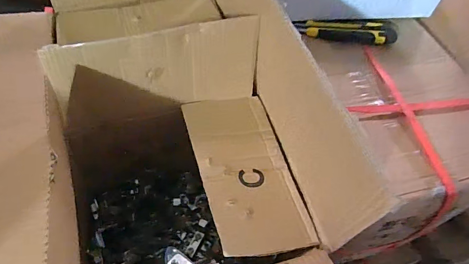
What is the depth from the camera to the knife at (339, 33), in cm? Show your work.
Edges: (297, 30), (397, 34)
Physical size parallel to the image plane ≈ 16.4 cm
Size in the image = √((397 - 297)² + (34 - 30)²) = 100 px
Focal length ≈ 350 px
Distance from the camera = focal length · physical size / size in the image = 350 · 16.4 / 100 = 57.4 cm
